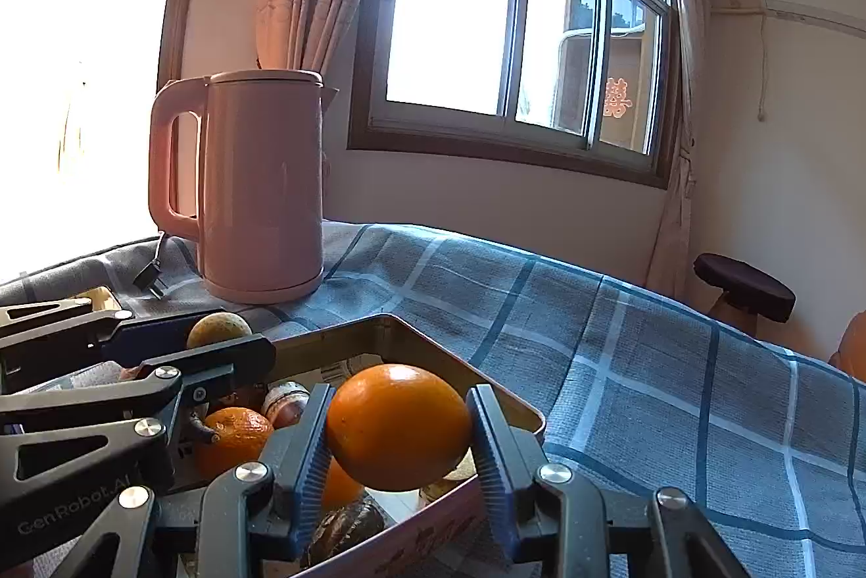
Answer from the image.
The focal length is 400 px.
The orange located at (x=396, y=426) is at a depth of 9.1 centimeters.
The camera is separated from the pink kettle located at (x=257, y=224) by 37.1 centimeters.
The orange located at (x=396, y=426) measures 3.7 centimeters across.
